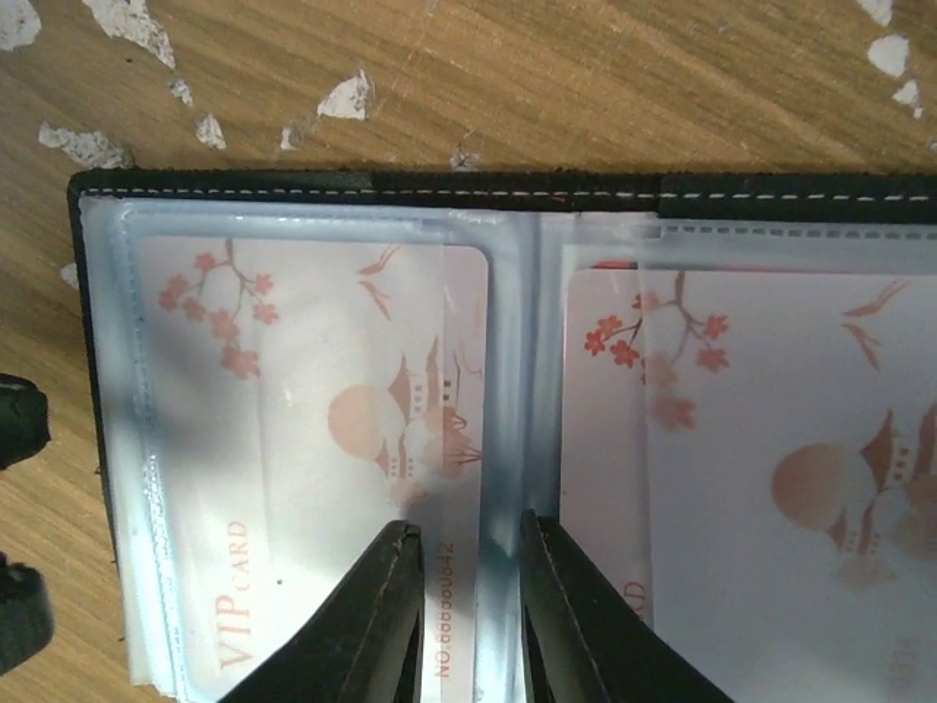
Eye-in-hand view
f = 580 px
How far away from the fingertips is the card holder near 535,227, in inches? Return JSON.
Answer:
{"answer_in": 2.1}
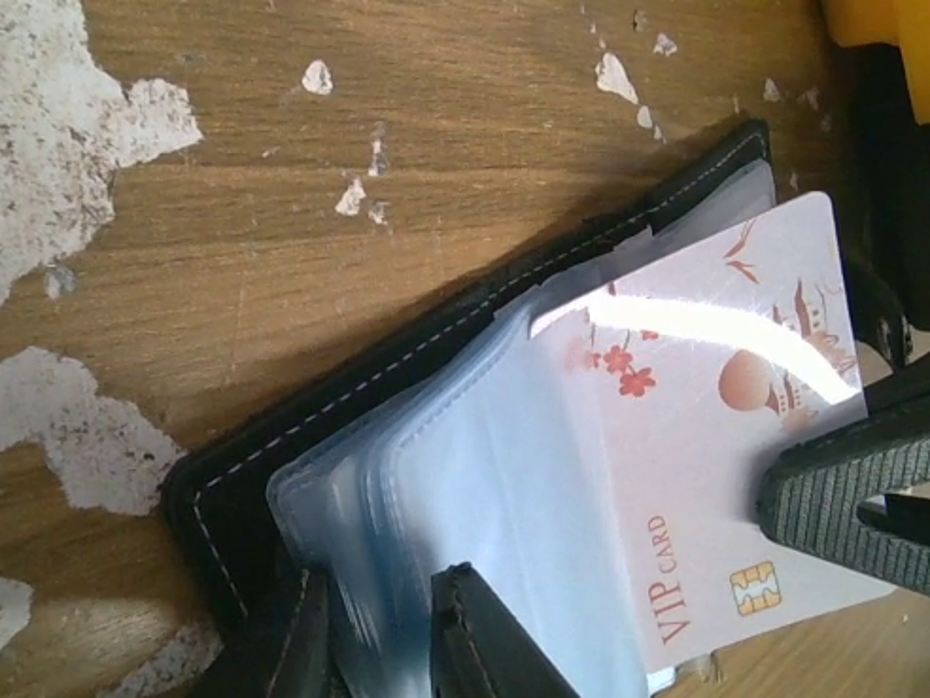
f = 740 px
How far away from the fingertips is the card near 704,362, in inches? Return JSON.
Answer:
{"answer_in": 2.8}
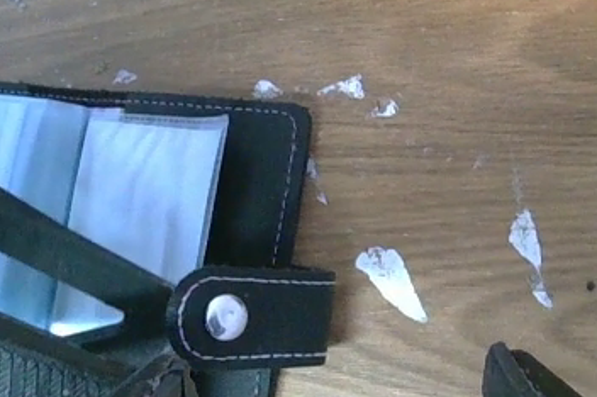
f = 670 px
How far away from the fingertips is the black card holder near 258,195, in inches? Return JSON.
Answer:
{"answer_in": 3.4}
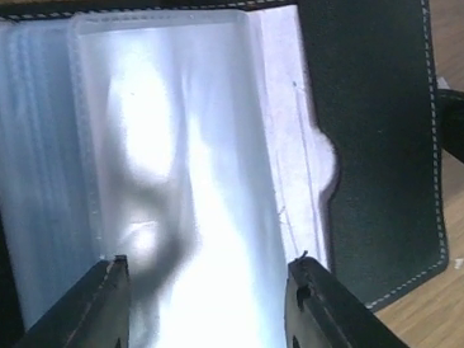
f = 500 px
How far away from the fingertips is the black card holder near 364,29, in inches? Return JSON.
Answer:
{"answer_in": 3.9}
